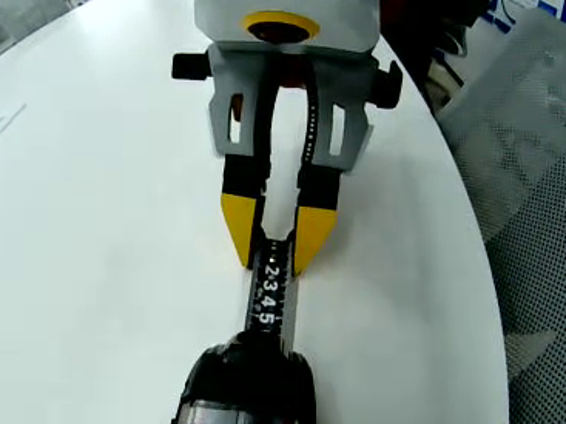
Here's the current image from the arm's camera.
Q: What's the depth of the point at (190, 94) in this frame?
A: The point at (190, 94) sits about 0.352 m away.
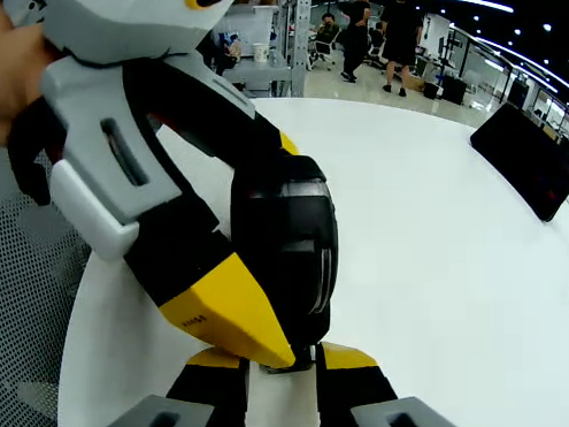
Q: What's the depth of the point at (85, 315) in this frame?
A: The point at (85, 315) sits about 0.123 m away.
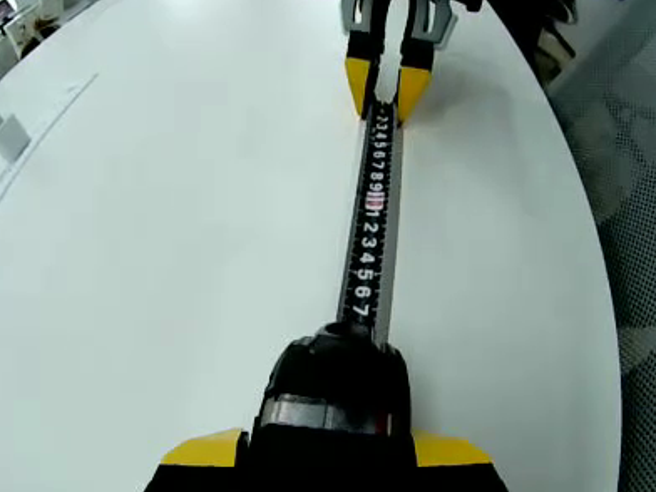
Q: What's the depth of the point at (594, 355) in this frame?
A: The point at (594, 355) sits about 0.157 m away.
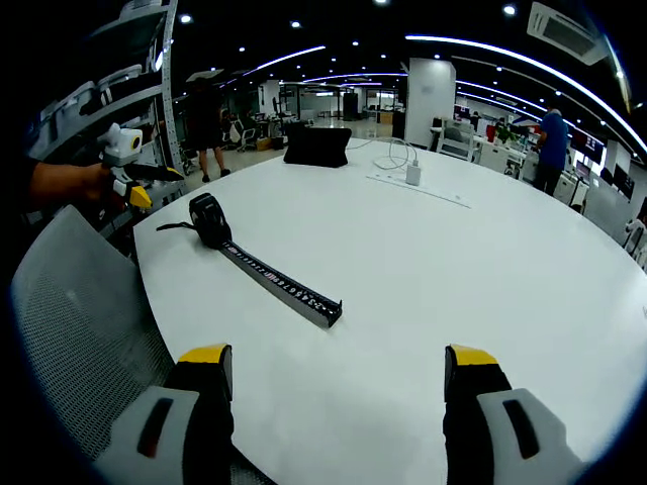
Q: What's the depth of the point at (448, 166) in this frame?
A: The point at (448, 166) sits about 0.724 m away.
